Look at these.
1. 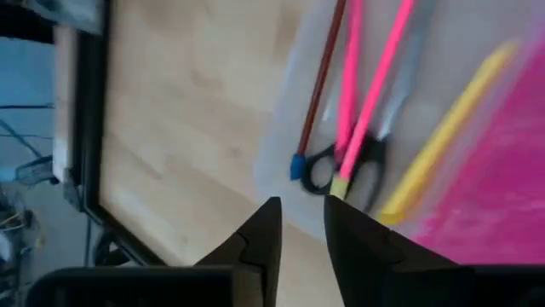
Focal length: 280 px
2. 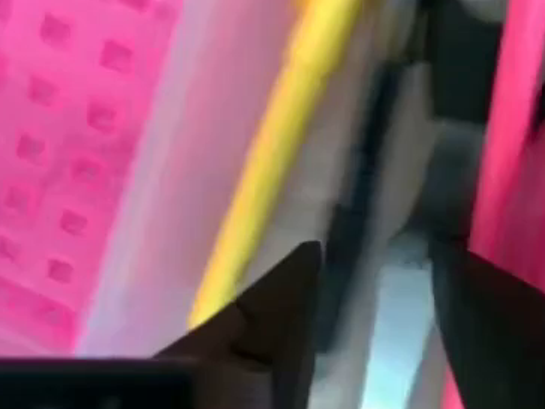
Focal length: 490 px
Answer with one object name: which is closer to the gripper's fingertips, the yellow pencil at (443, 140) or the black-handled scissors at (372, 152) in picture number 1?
The black-handled scissors
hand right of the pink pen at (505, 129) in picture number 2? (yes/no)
No
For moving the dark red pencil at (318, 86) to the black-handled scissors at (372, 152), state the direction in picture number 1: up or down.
Down
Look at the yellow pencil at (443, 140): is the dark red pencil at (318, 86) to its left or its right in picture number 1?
Left
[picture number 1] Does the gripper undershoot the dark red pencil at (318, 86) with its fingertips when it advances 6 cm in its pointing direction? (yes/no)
Yes
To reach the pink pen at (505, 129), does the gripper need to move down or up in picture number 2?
Up
